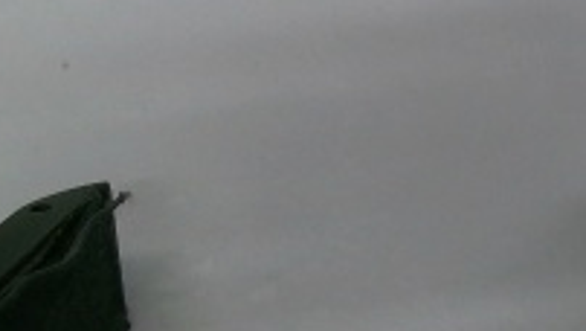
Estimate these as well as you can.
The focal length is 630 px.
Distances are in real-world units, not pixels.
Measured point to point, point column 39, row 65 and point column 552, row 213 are 102 mm apart.
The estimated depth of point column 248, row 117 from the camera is 121 mm.
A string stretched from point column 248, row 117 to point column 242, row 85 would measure 7 mm.
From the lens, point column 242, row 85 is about 124 mm away.
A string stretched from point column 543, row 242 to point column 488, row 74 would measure 35 mm.
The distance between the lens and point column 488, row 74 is 121 mm.
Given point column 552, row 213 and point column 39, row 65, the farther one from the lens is point column 39, row 65.
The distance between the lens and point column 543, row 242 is 104 mm.
